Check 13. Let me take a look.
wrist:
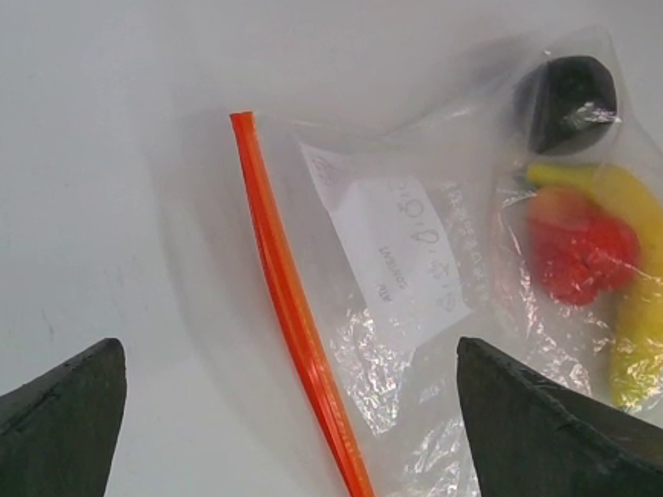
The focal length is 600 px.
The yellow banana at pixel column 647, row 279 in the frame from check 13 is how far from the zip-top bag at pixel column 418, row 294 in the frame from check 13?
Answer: About 156 mm apart.
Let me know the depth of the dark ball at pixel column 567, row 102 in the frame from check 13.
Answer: 372 mm, roughly.
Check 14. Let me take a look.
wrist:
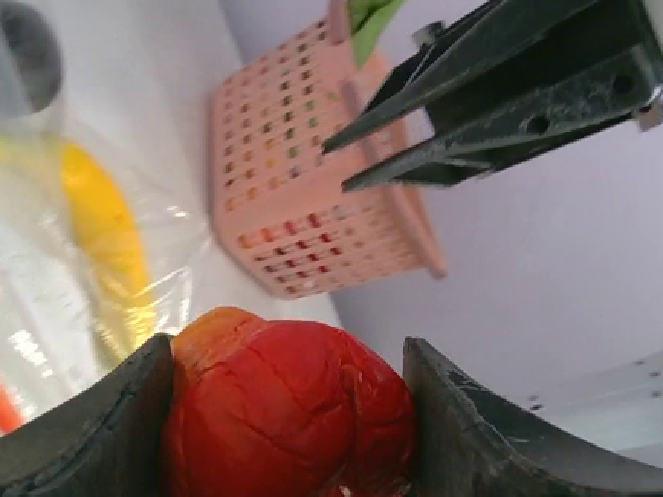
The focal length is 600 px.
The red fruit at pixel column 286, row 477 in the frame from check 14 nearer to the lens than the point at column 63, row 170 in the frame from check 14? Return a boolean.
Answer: true
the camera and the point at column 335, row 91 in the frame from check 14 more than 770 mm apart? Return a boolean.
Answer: false
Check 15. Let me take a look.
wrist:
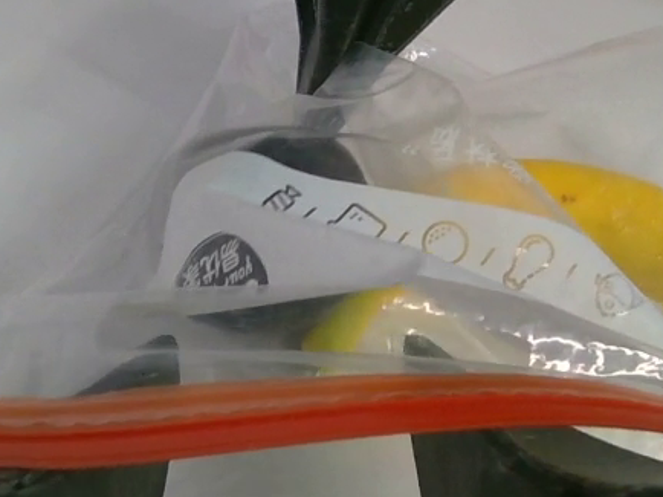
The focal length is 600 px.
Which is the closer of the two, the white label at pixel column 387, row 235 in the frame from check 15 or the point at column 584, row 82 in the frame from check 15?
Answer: The white label at pixel column 387, row 235 in the frame from check 15.
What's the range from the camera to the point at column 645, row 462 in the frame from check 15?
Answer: Roughly 75 mm from the viewpoint.
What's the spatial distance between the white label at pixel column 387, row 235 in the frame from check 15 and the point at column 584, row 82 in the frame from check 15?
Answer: That's roughly 193 mm.
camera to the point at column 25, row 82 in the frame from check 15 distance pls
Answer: Depth: 241 mm.
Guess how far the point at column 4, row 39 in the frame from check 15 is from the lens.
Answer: I'd estimate 253 mm.
